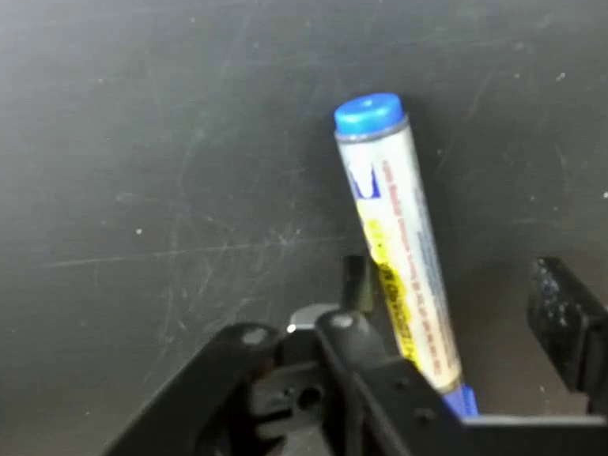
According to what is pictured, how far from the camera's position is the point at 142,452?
8.9cm

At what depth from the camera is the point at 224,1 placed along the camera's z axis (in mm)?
143

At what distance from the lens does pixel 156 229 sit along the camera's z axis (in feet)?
0.555

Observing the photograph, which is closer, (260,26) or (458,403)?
(260,26)

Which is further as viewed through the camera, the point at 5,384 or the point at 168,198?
the point at 5,384

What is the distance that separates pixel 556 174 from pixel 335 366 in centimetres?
9.2

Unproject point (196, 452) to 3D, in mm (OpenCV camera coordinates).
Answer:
(-16, 34, 89)

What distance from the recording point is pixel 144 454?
8.8cm

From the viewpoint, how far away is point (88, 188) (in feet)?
0.537

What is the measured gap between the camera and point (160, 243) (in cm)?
17.1

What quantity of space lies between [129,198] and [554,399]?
0.511 feet

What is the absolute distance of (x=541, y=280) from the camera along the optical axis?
155 millimetres

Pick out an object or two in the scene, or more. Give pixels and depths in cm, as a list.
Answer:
- marker (402, 243): 15.0 cm

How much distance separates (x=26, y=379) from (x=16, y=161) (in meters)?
0.075

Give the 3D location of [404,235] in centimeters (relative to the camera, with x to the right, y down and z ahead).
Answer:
(2.6, 0.2, 14.8)

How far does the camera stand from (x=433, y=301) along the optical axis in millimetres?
159

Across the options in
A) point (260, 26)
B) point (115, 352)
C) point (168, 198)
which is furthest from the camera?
point (115, 352)
